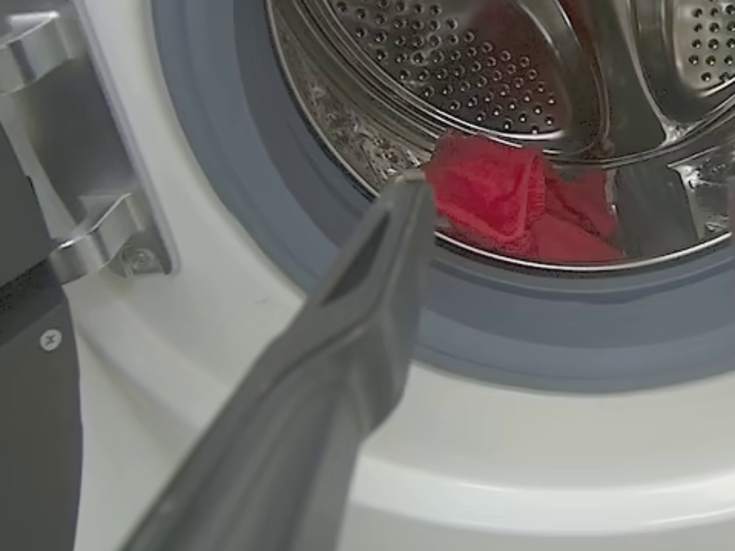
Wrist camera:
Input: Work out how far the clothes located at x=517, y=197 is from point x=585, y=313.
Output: 3 in
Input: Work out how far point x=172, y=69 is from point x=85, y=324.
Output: 5 in
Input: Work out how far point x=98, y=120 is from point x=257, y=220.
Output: 3 in
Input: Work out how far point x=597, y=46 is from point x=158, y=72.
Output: 18 in
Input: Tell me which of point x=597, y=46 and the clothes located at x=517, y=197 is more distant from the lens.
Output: point x=597, y=46
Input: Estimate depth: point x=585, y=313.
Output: 16 in
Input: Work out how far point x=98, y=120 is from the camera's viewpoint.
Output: 13 in
